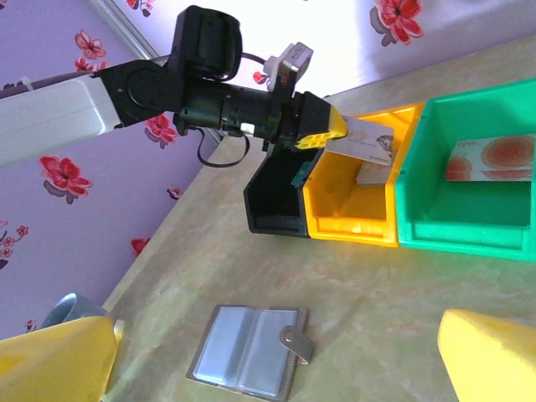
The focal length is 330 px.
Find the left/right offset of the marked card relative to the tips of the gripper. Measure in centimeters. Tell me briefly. Around 24.7cm right.
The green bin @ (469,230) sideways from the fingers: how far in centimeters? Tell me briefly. Close to 17.8cm right.
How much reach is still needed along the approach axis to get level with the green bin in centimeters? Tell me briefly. 18.6cm forward.
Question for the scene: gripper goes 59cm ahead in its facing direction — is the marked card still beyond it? nope
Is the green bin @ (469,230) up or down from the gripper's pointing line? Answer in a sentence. Move the gripper down.
